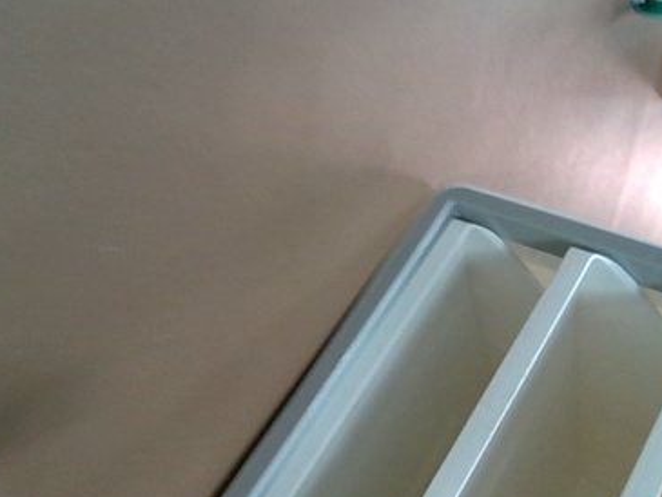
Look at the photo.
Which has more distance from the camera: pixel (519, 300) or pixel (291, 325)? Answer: pixel (519, 300)
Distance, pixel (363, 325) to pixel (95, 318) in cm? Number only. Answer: 14.3
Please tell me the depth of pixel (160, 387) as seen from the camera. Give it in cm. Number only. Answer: 26.0
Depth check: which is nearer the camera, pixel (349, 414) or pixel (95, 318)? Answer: pixel (95, 318)
